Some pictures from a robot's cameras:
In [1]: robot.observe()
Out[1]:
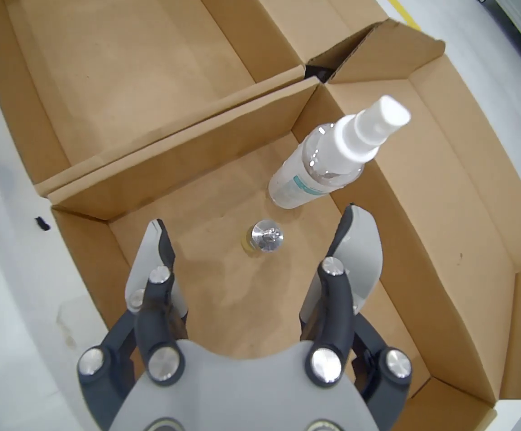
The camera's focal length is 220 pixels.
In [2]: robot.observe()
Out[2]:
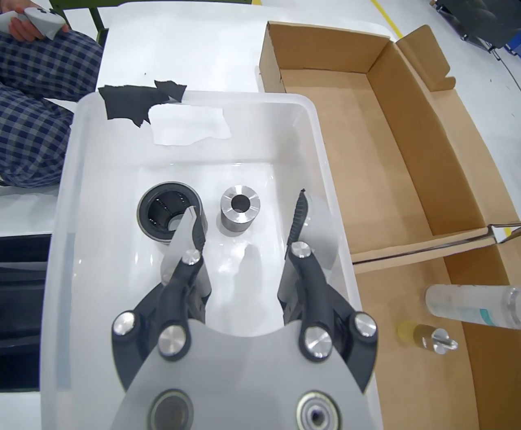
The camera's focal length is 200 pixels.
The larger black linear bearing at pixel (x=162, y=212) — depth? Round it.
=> 18 centimetres.
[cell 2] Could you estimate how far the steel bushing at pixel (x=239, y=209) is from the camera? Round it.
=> 20 centimetres.
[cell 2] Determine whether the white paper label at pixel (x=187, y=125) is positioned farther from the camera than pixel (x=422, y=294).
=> No.
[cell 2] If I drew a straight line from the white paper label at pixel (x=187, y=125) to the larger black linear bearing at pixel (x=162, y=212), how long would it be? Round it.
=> 9 centimetres.
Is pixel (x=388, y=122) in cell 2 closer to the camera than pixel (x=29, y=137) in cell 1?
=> No.
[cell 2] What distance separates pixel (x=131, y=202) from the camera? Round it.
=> 23 centimetres.
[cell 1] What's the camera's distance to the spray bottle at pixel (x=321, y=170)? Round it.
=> 13 centimetres.
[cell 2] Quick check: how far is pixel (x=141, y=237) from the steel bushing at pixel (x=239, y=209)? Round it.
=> 12 centimetres.
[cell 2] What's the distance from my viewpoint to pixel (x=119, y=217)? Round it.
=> 21 centimetres.
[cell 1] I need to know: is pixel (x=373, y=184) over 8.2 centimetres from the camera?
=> Yes.
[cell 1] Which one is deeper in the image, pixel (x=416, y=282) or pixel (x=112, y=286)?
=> Pixel (x=416, y=282).
